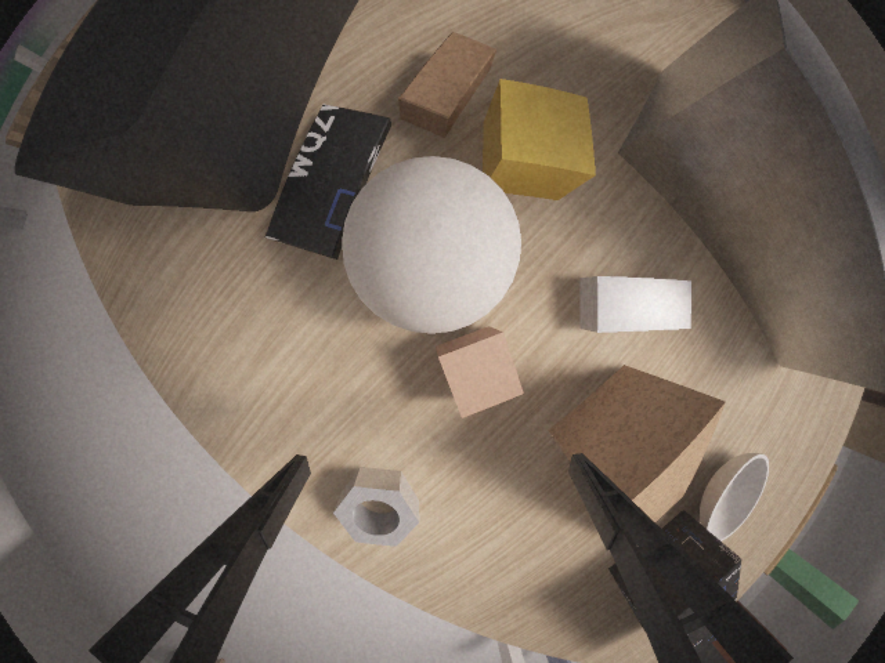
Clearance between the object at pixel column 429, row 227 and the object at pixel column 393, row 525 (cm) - 8.0 cm
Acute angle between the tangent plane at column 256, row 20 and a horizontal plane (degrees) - 90°
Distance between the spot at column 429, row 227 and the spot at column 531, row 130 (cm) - 6.9 cm
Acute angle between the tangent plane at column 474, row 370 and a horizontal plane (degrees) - 0°
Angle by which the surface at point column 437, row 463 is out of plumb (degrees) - 90°
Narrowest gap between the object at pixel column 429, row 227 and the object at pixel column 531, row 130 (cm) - 1.0 cm
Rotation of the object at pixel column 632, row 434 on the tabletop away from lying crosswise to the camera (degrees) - 53°
